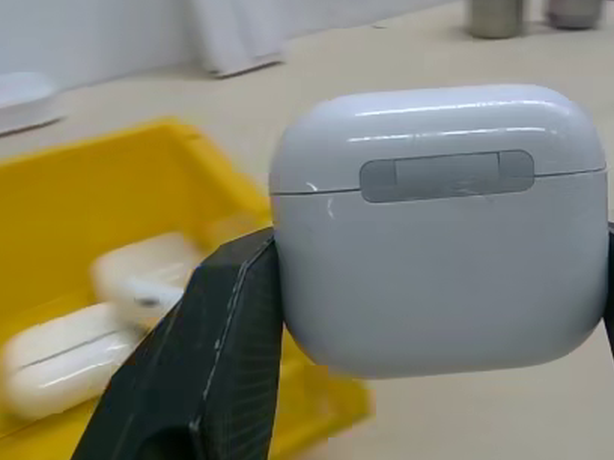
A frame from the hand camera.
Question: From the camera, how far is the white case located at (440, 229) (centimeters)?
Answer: 8.6 cm.

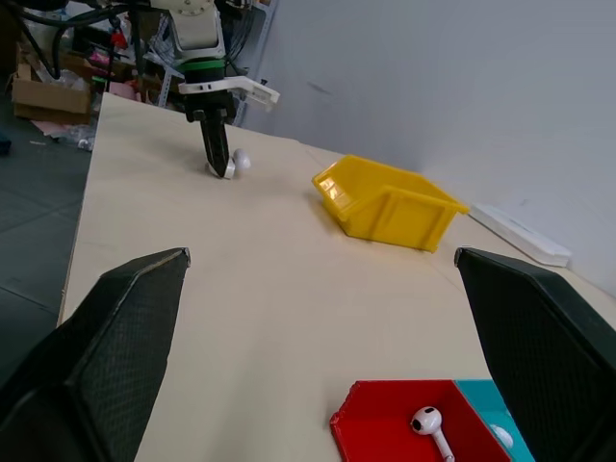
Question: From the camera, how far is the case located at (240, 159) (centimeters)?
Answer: 51.8 cm.

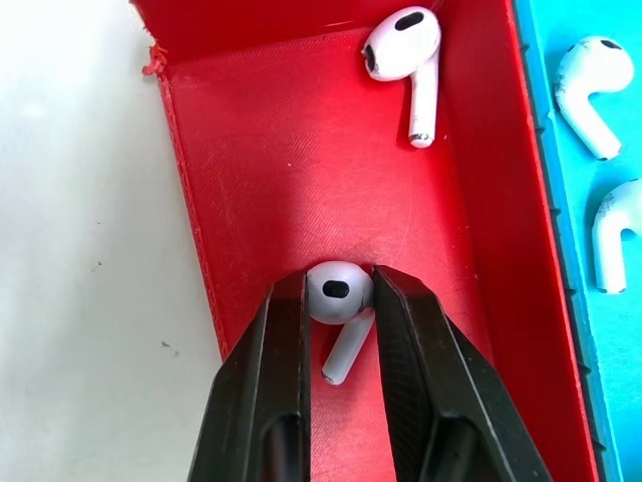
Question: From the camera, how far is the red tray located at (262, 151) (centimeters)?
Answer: 10.3 cm.

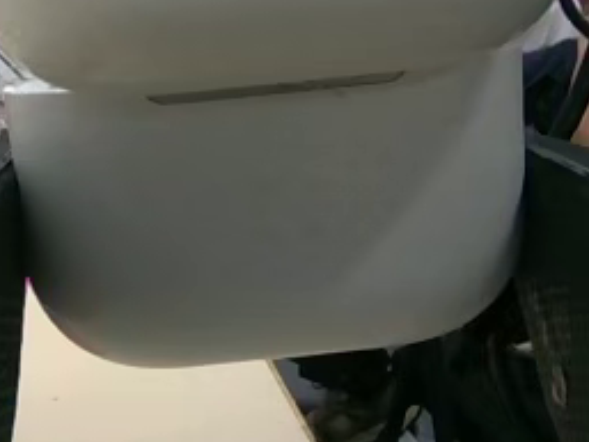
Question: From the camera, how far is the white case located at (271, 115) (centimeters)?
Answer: 8.2 cm.

